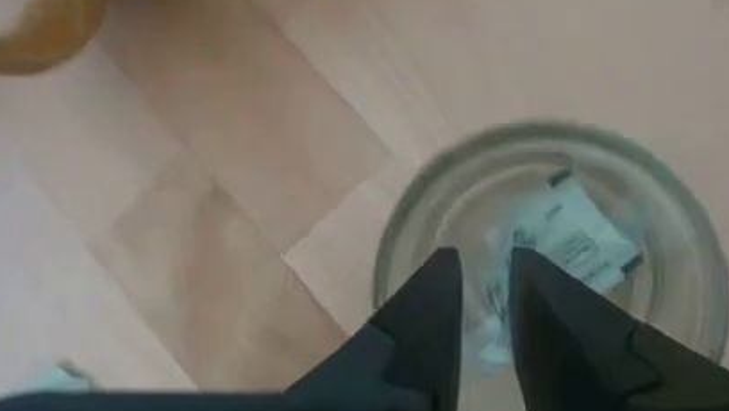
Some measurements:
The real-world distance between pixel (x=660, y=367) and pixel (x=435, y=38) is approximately 5 in.
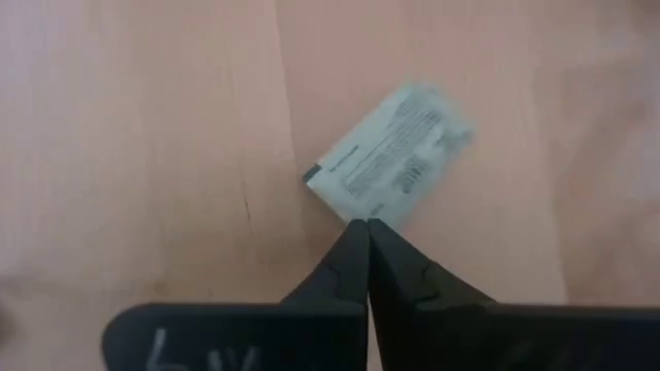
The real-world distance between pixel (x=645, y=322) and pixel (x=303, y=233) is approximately 4 in.
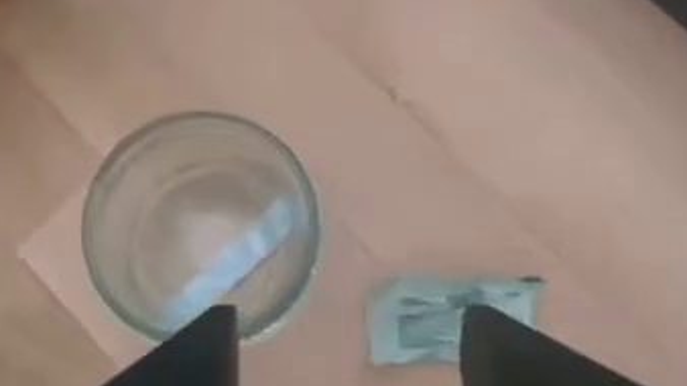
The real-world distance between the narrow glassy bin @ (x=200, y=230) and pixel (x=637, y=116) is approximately 7 in.
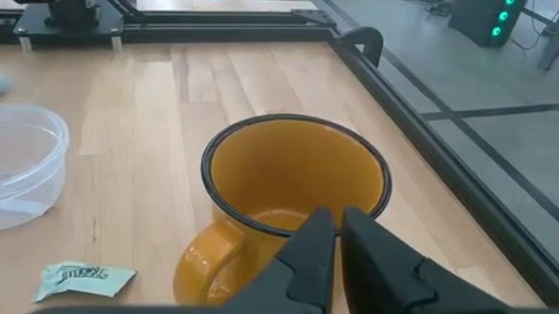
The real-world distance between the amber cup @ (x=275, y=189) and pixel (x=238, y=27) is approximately 15 in.
